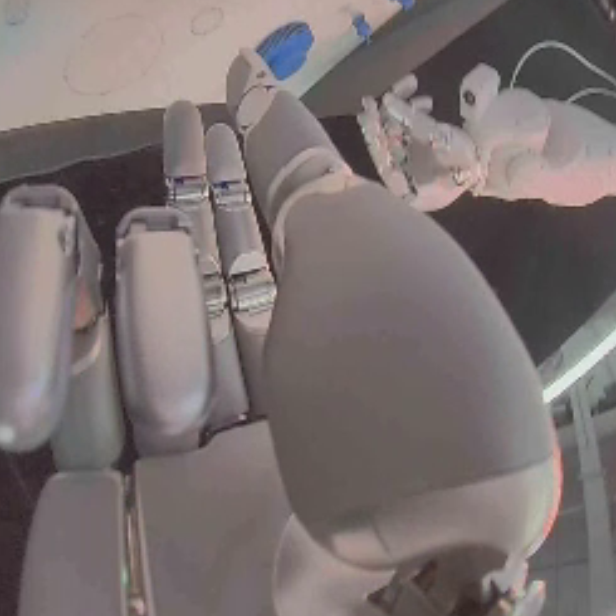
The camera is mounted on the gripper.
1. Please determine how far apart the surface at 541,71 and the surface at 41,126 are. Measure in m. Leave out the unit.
0.874
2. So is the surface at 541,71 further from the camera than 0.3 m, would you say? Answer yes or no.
yes
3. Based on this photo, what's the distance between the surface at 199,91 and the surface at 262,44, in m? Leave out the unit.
0.067
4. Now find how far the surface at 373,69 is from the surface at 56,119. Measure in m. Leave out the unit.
0.486
